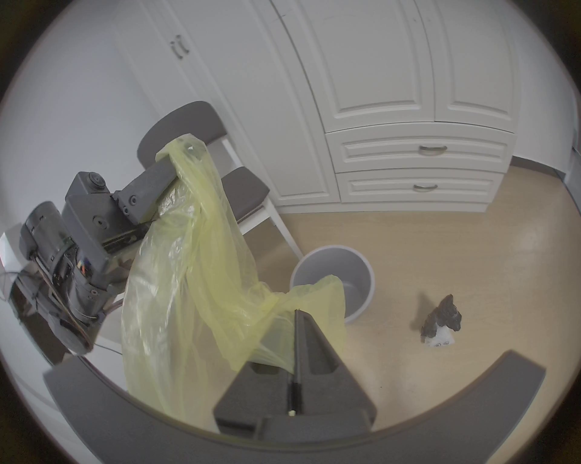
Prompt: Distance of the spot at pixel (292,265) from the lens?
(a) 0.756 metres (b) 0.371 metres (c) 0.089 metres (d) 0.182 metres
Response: (a)

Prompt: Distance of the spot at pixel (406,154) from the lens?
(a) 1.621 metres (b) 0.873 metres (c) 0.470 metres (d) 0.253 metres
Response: (c)

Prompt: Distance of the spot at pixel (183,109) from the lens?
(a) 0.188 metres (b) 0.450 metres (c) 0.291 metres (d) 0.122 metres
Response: (b)

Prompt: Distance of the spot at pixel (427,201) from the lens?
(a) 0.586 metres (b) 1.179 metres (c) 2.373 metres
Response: (a)

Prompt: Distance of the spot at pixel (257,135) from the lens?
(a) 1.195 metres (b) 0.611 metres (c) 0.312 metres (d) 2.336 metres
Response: (b)

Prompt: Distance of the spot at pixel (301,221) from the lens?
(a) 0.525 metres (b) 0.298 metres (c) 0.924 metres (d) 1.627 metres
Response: (c)

